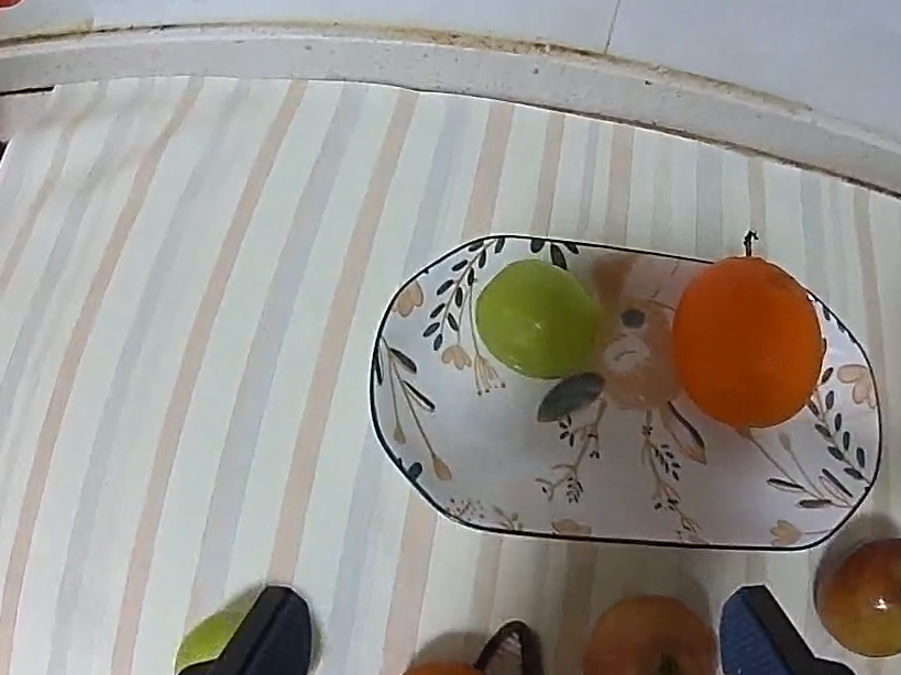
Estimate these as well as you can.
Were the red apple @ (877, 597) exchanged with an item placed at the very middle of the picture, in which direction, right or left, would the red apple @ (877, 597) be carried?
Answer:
left
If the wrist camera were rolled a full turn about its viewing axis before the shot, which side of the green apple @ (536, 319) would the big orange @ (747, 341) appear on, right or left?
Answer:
right
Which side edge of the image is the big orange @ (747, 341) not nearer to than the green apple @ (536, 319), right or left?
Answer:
left
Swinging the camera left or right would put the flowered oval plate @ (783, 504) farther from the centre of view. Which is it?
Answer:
left
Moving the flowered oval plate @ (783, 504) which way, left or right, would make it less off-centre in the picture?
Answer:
left
